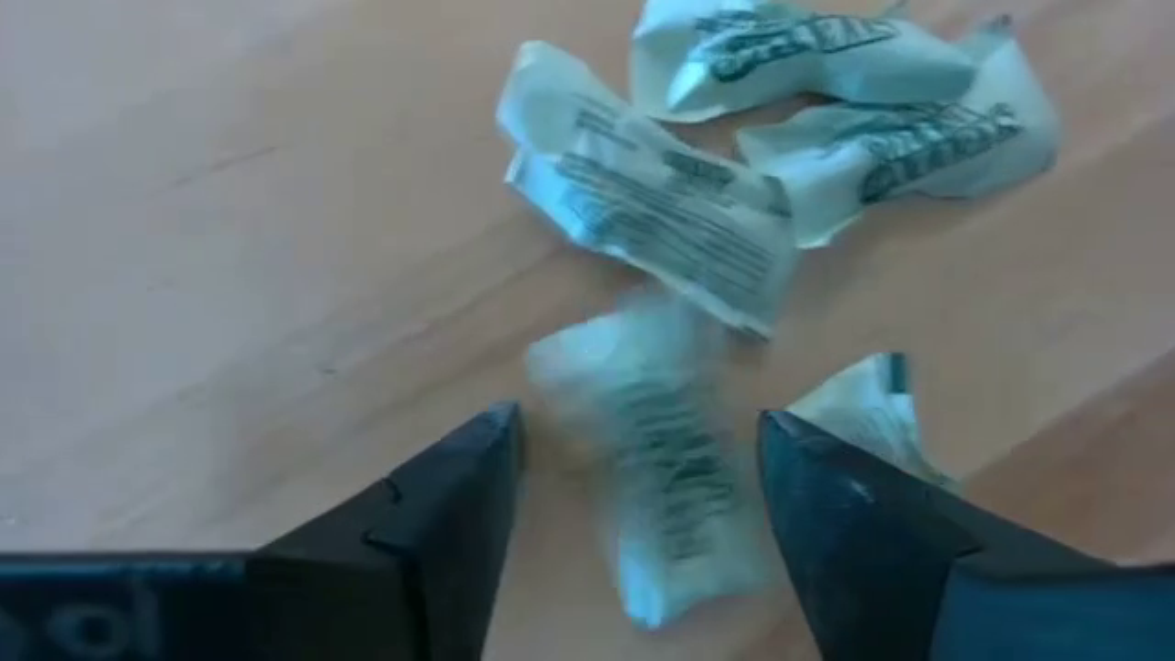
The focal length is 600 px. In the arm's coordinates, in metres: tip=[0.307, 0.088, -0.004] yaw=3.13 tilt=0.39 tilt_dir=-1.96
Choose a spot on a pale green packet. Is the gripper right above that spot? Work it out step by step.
Pale green packet: at (858, 406)
Where the gripper would land: (643, 437)
Error right in the image: about 0.041 m
Error up in the image: about 0.005 m
Image right, in the arm's axes = (cos(yaw), sin(yaw)) = (cos(3.13), sin(3.13)) = (-1.000, 0.012)
Image up, in the arm's axes = (-sin(yaw), cos(yaw)) = (-0.012, -1.000)
Move = error right * image right + error up * image up = 0.041 * (-1.000, 0.012) + 0.005 * (-0.012, -1.000) = (-0.041, -0.005) m
New position = tip + move = (0.307, 0.088) + (-0.041, -0.005) = (0.266, 0.083) m
Distance to move = sqrt((-0.041)^2 + (-0.005)^2) = 0.041 m
Lined up (within 0.02 m)? 0.041 >= 0.02, so no
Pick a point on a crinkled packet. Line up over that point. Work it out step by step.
Crinkled packet: at (727, 56)
Where the gripper would land: (643, 437)
Error right in the image: about 0.014 m
Error up in the image: about 0.069 m
Image right, in the arm's axes = (cos(yaw), sin(yaw)) = (cos(3.13), sin(3.13)) = (-1.000, 0.012)
Image up, in the arm's axes = (-sin(yaw), cos(yaw)) = (-0.012, -1.000)
Move = error right * image right + error up * image up = 0.014 * (-1.000, 0.012) + 0.069 * (-0.012, -1.000) = (-0.015, -0.069) m
New position = tip + move = (0.307, 0.088) + (-0.015, -0.069) = (0.292, 0.019) m
Distance to move = sqrt((-0.015)^2 + (-0.069)^2) = 0.071 m
Lined up already (within 0.02 m)? 0.071 >= 0.02, so no
